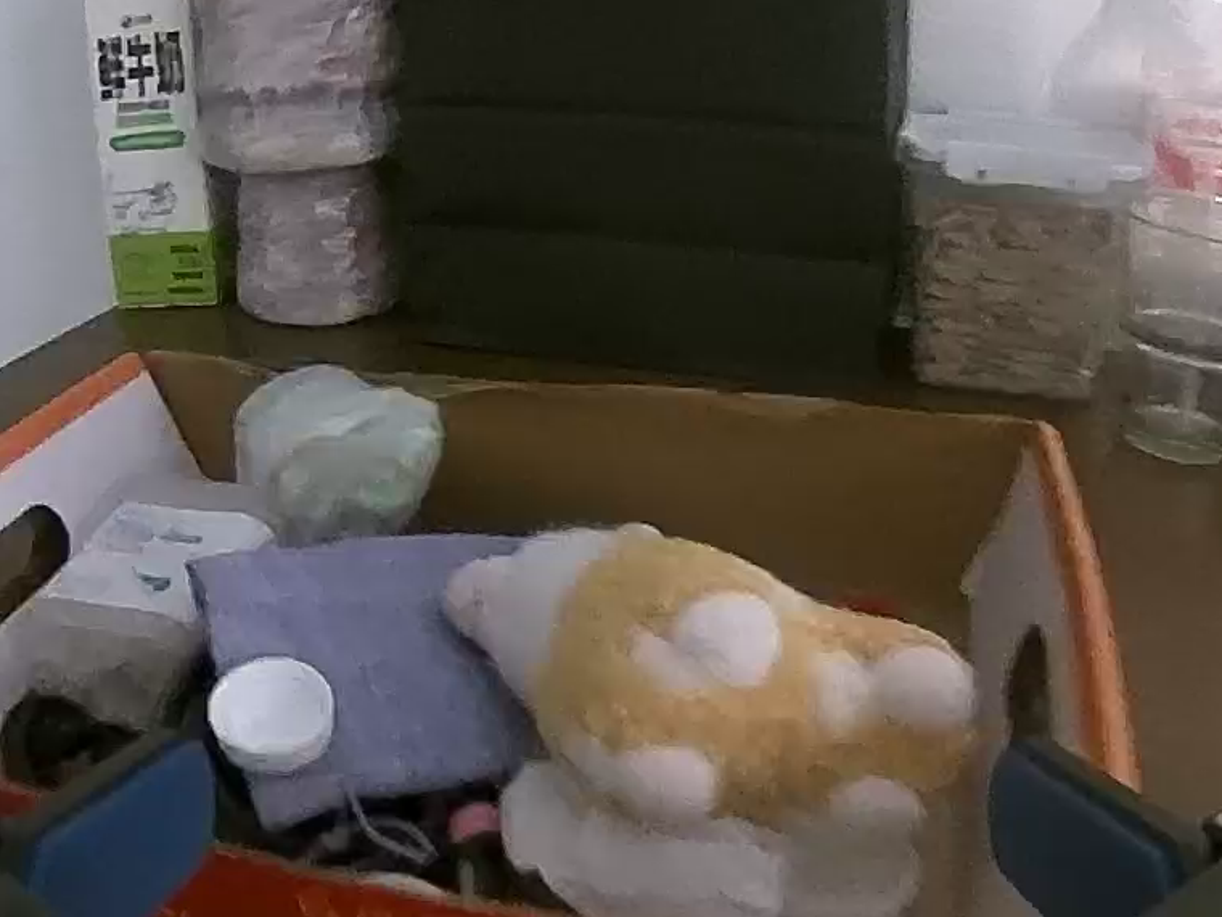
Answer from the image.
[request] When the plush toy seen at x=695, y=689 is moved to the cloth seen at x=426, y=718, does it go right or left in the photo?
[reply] left
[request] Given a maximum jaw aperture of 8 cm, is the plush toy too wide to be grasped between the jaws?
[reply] no
